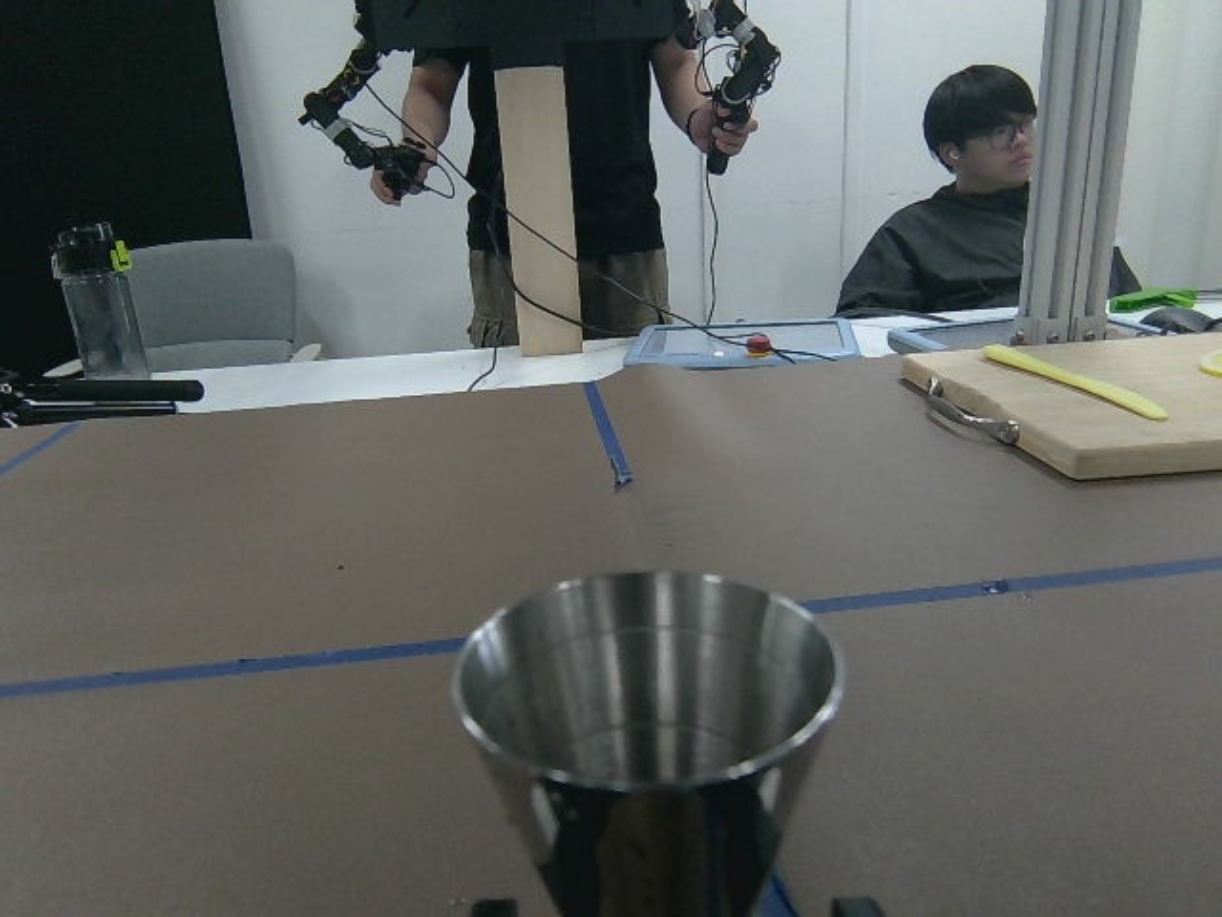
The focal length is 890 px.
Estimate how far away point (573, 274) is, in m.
1.301
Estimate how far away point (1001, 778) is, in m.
0.259
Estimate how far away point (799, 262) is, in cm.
266.6
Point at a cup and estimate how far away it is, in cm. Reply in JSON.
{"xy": [646, 711], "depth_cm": 14.0}
